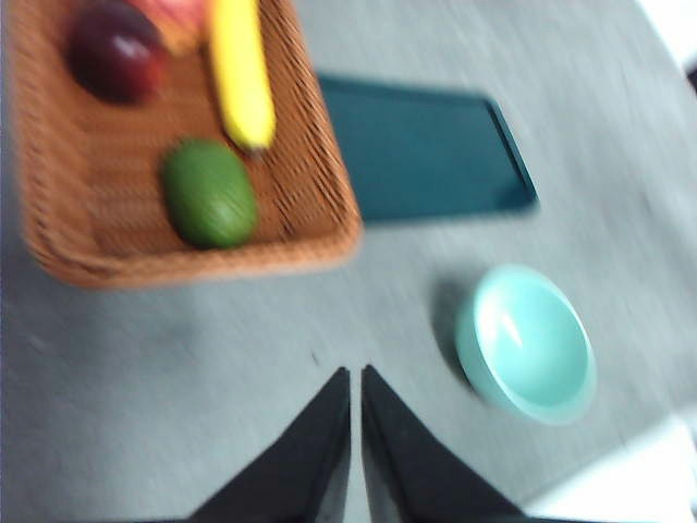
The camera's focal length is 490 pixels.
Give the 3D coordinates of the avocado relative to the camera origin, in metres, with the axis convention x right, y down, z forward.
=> (-0.089, -0.042, 0.304)
